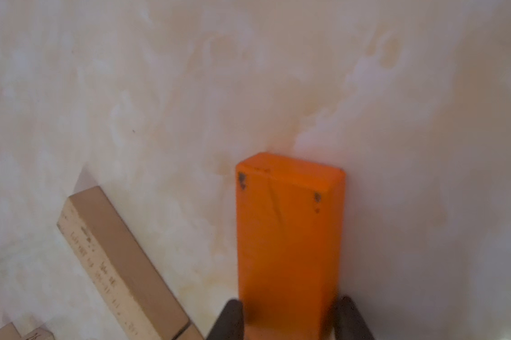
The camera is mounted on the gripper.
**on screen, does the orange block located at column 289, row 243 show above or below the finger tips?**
above

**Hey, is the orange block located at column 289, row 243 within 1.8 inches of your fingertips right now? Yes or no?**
yes

